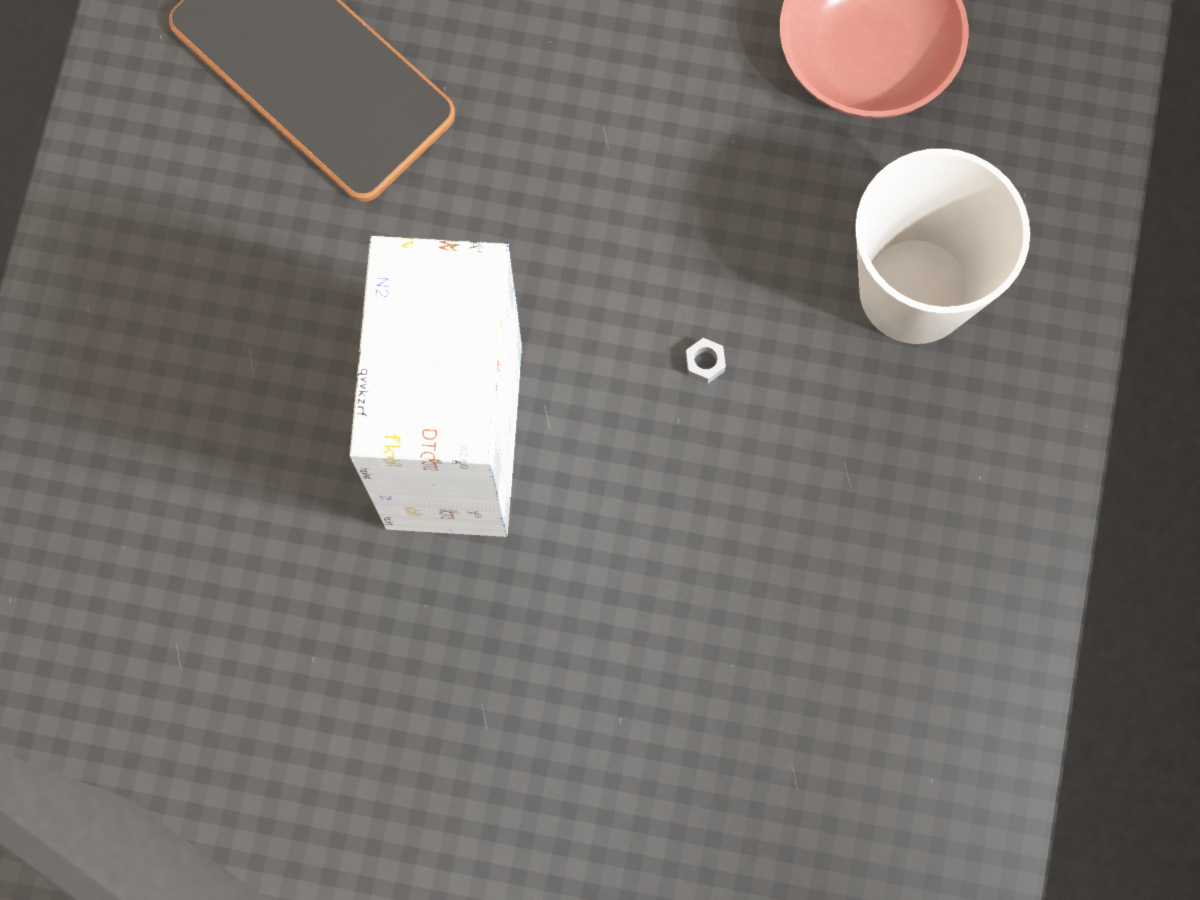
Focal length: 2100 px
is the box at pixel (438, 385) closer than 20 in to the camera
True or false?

false

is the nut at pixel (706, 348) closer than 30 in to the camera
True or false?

false

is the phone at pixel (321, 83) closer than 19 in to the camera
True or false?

false

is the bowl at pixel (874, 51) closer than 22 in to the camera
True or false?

false

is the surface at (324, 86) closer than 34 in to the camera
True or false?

false

